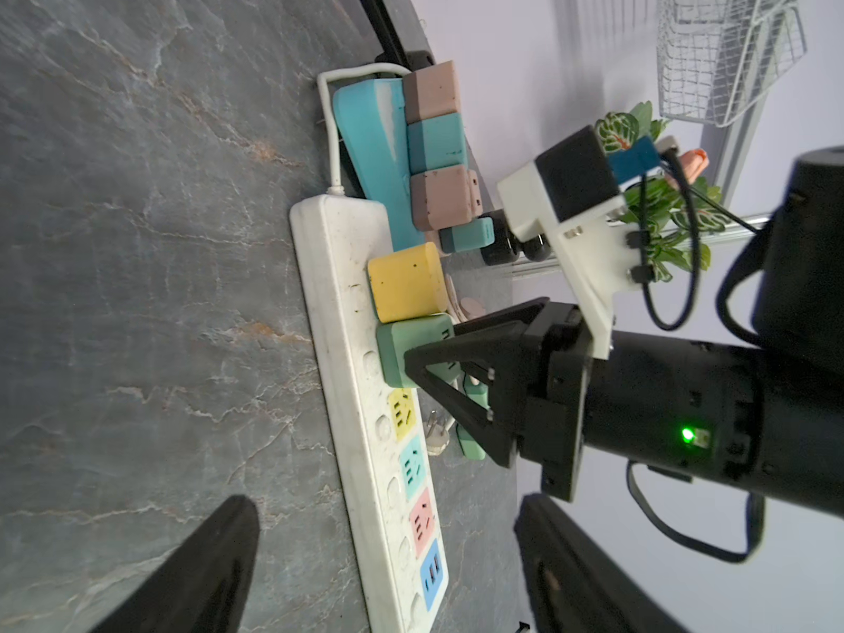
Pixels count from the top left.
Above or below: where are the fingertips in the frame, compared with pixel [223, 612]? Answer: above
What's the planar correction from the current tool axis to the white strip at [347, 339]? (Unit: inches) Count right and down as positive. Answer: -0.8, 0.9
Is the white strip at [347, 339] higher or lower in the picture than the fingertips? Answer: higher
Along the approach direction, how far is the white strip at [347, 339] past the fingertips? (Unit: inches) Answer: 4.8
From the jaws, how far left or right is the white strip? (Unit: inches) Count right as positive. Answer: -0.8
